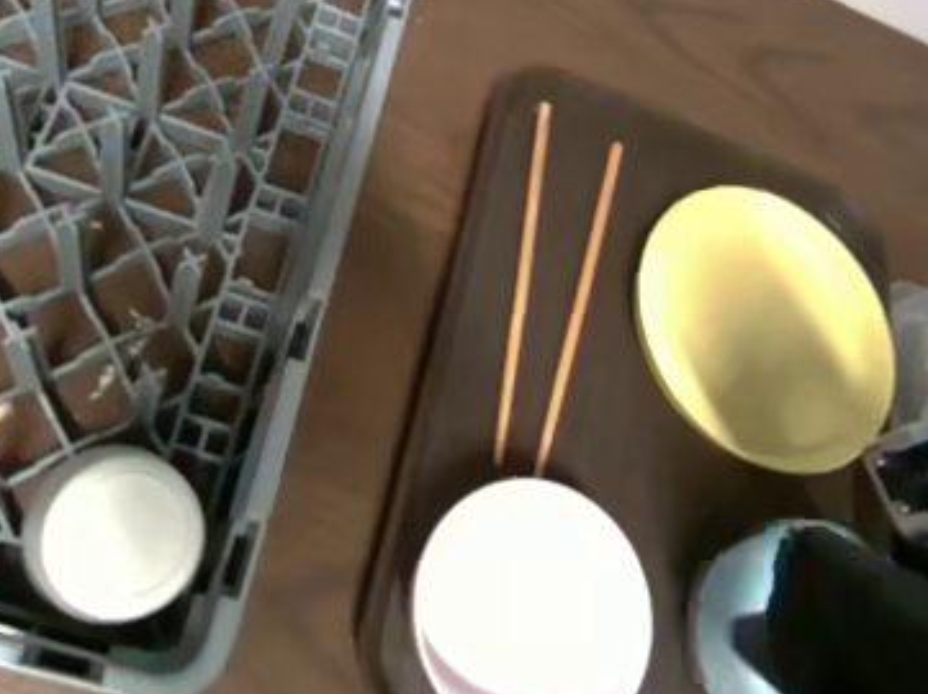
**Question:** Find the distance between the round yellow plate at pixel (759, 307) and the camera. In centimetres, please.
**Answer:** I'd estimate 53.3 cm.

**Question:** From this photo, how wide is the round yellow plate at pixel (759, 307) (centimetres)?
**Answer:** roughly 18.3 cm

